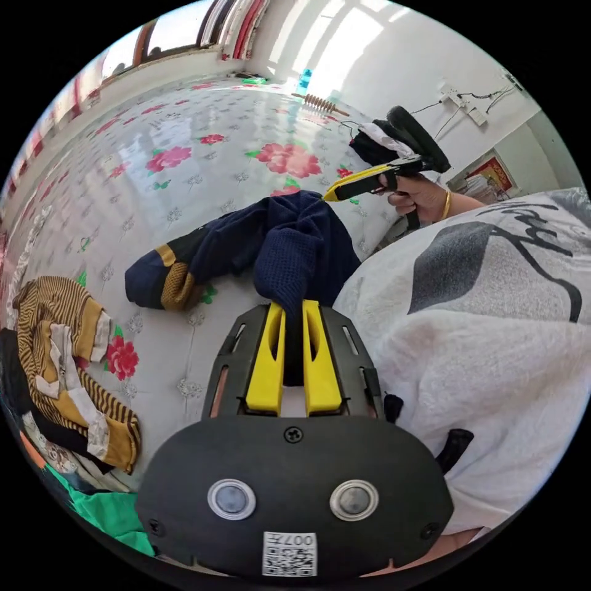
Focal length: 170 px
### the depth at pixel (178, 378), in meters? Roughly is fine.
0.23 meters

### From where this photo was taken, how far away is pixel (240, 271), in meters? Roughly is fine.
0.30 meters

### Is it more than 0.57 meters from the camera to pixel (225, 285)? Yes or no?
no

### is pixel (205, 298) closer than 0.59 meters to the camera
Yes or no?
yes

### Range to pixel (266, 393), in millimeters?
64 millimeters

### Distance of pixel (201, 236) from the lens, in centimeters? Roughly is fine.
26 centimeters

